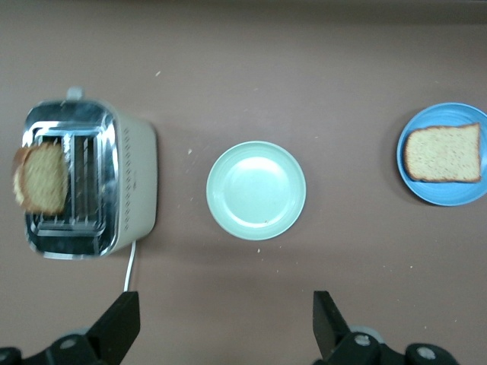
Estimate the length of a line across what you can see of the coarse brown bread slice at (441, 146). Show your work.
Physical size ≈ 10.7 cm
Edge pixels: (441, 126), (442, 181)
Apparent size = √((442 − 441)² + (181 − 126)²) = 55 px
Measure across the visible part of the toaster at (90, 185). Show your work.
Physical size ≈ 24.2 cm
Edge pixels: (87, 100), (93, 257)
Apparent size = √((93 − 87)² + (257 − 100)²) = 157 px
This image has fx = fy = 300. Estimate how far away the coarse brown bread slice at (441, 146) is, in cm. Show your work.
Depth = focal length × physical size / apparent size = 300 × 10.7 / 55 = 58.4 cm
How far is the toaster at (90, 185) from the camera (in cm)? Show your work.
Depth = focal length × physical size / apparent size = 300 × 24.2 / 157 = 46.2 cm
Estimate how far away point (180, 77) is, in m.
0.613
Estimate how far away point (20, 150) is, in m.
0.414
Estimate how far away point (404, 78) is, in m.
0.583
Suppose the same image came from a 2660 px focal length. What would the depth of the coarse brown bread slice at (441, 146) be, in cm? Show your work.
Depth = focal length × physical size / apparent size = 2660 × 10.7 / 55 = 517.5 cm
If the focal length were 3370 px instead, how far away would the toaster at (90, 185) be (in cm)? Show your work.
Depth = focal length × physical size / apparent size = 3370 × 24.2 / 157 = 519.5 cm
